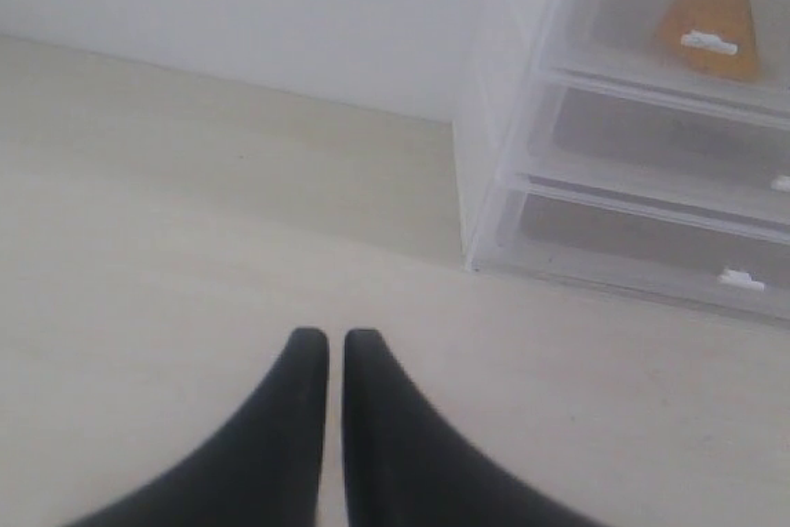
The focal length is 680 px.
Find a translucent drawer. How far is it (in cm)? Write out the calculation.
Location: (594, 140)
Opposite edges: (650, 196), (667, 108)
Span in pixels = sqrt((667 - 650)^2 + (196 - 108)^2) = 90 px
True span ≈ 5.8 cm
Depth = focal length * true span / span in pixels = 680 * 5.8 / 90 = 43.8 cm
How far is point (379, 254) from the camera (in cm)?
46.6
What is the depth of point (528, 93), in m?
0.405
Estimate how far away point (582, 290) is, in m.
0.472
